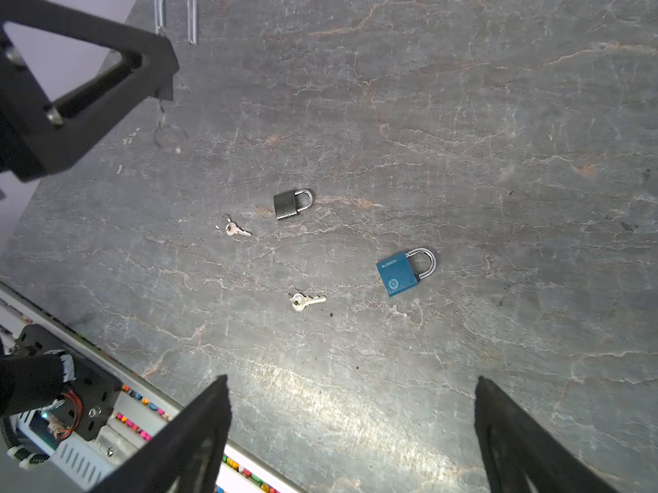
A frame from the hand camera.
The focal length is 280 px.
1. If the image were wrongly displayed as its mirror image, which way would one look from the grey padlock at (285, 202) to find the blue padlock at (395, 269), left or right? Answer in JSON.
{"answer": "left"}
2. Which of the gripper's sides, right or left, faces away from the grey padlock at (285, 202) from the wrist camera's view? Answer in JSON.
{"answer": "right"}
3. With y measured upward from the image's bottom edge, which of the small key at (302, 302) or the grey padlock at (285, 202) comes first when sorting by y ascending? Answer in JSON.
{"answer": "the small key"}
